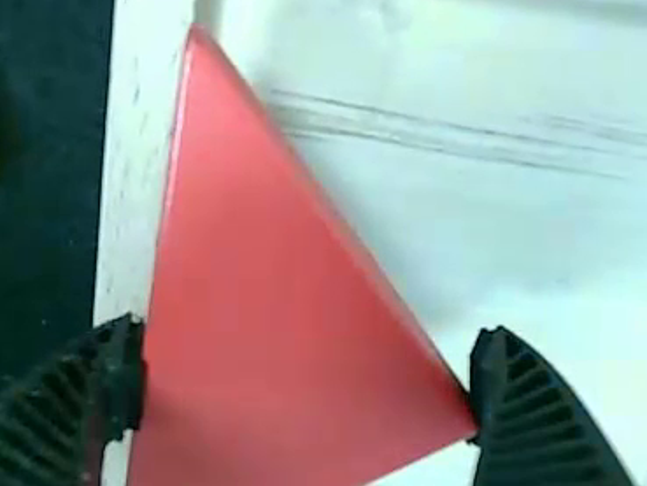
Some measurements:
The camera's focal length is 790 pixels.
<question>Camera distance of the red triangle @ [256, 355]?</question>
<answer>Around 11.7 centimeters</answer>
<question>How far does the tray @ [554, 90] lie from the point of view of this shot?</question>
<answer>Around 12.3 centimeters</answer>
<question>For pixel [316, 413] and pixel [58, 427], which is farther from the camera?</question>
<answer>Pixel [316, 413]</answer>
